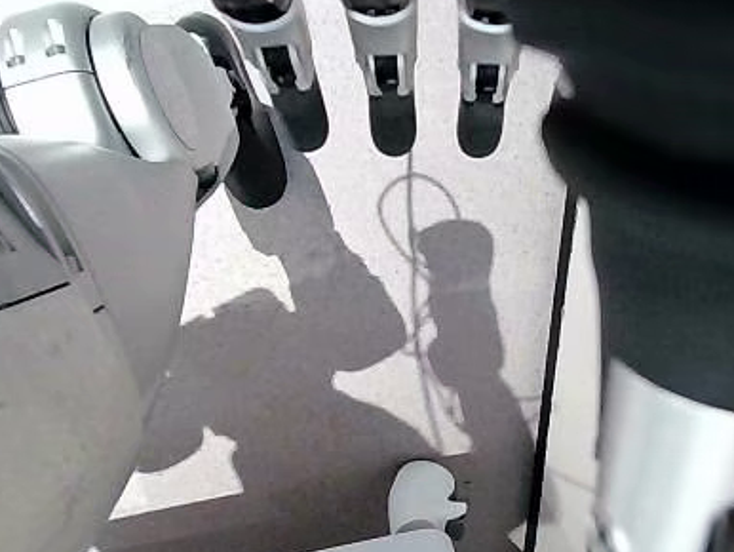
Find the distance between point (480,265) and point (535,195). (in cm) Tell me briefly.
Measured point to point, point (480,265) and point (535,195) are 11.4cm apart.
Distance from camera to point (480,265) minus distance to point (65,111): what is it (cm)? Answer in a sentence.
From the camera, point (480,265) is more distant than point (65,111) by 49.4cm.
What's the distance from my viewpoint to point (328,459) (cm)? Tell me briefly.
In camera coordinates, point (328,459) has a depth of 79.9cm.
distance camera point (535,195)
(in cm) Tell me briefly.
The distance between the lens and point (535,195) is 74.8cm.
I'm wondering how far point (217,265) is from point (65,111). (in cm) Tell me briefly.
Measured in 3D, the distance from point (65,111) to point (217,265) is 46.0cm.
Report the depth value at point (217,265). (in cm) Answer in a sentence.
The distance from the camera to point (217,265) comes out to 72.2cm.
